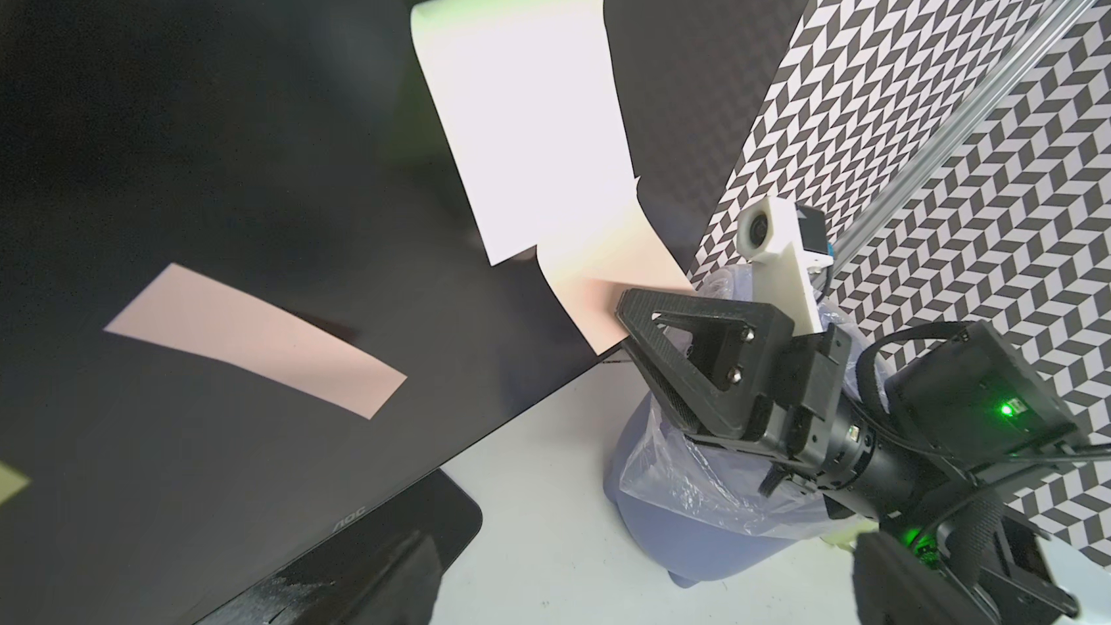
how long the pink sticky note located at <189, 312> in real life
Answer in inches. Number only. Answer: 3.6
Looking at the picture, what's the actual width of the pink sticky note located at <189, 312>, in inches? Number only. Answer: 0.8
